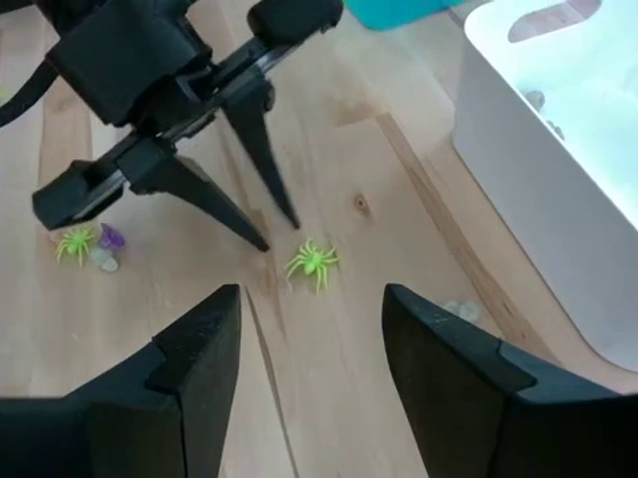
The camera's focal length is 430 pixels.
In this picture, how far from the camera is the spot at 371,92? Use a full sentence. Measured from the camera, the spot at 371,92 is 32.4 cm away.
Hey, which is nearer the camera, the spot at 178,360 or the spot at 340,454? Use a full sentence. Between the spot at 340,454 and the spot at 178,360, the nearer to the camera turns out to be the spot at 178,360.
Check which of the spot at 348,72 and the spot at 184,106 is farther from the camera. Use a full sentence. Between the spot at 348,72 and the spot at 184,106, the more distant from the lens is the spot at 348,72.
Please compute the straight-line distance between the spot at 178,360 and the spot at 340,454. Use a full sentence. Going straight from the spot at 178,360 to the spot at 340,454 covers 16.5 cm.
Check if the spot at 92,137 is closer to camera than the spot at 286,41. no
